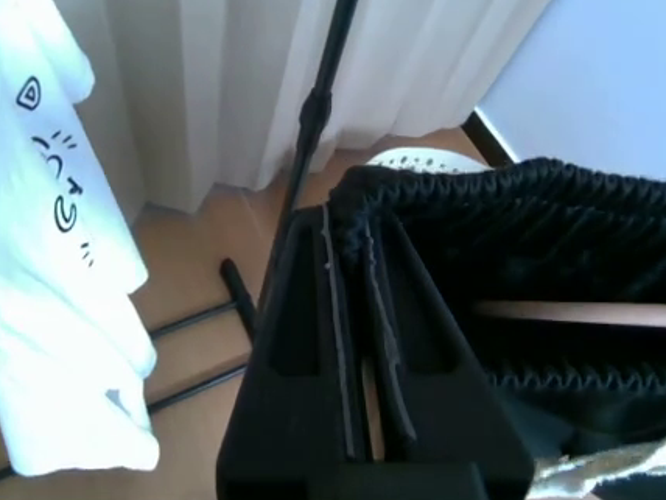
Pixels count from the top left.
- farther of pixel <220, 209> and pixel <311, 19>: pixel <220, 209>
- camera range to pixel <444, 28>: 1.27m
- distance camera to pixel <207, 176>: 1.34m
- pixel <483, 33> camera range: 1.37m
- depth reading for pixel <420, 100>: 1.52m
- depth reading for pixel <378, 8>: 1.09m
